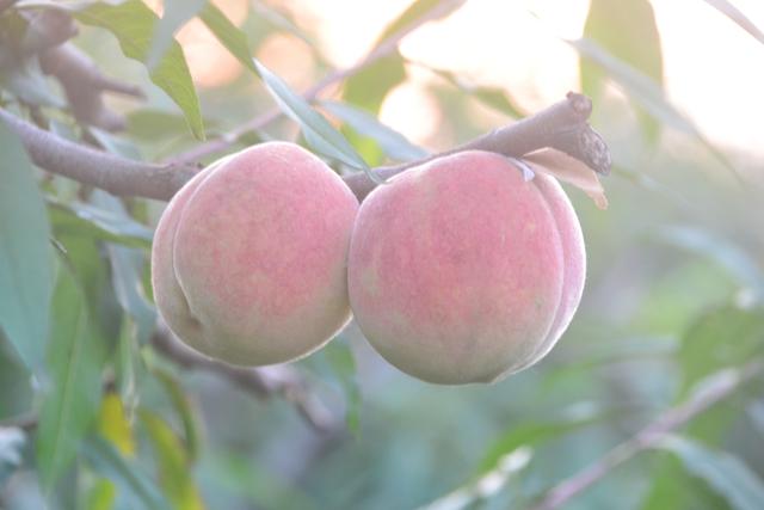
[request] In three-dimensional space, how far apart are the peach at pixel 466,268 and the fruit cluster at pixel 374,260?
(A) 0.5 inches (B) 1.0 inches (C) 0.3 inches
[reply] (B)
[request] Estimate depth: the fruit cluster.
(A) 44.3 inches (B) 20.4 inches (C) 96.3 inches (D) 9.4 inches
[reply] (B)
[request] How far back from the lens is the peach at pixel 466,268?
(A) 20.3 inches (B) 9.8 inches (C) 4.7 inches (D) 2.3 inches
[reply] (A)
[request] What's the z-distance of the spot at 108,163 from the camera?
(A) 21.7 inches (B) 58.0 inches (C) 35.5 inches (D) 94.9 inches
[reply] (A)
